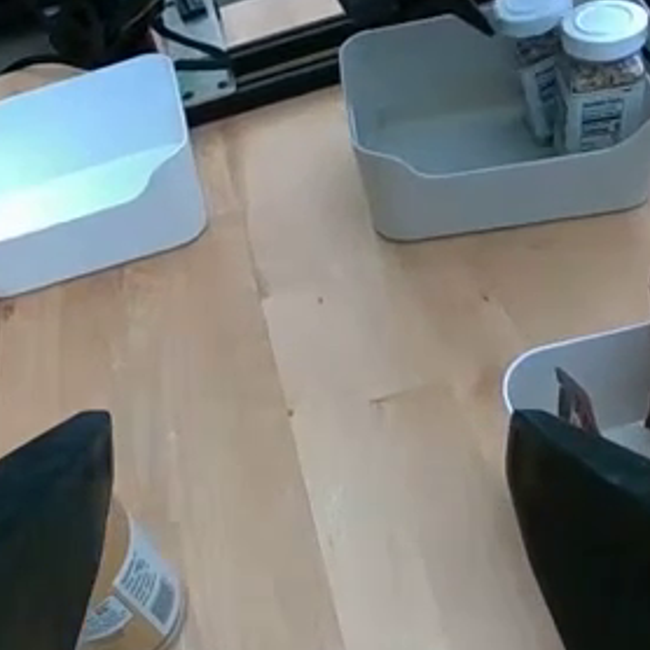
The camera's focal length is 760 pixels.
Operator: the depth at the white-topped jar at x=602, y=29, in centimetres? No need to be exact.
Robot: Around 42 centimetres.
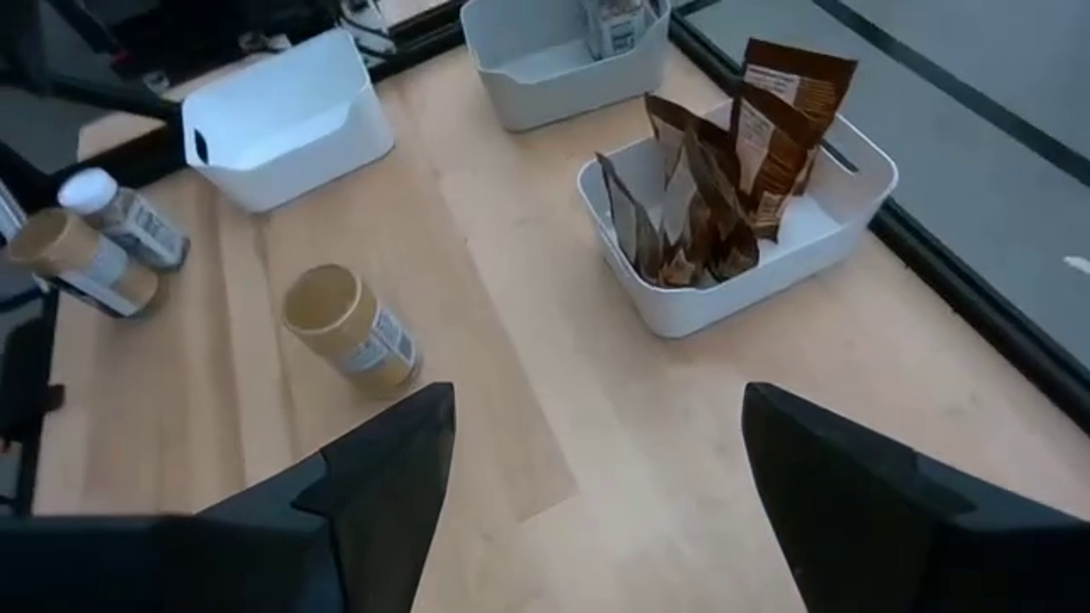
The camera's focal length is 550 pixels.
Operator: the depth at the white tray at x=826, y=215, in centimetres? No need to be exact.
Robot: Around 45 centimetres.
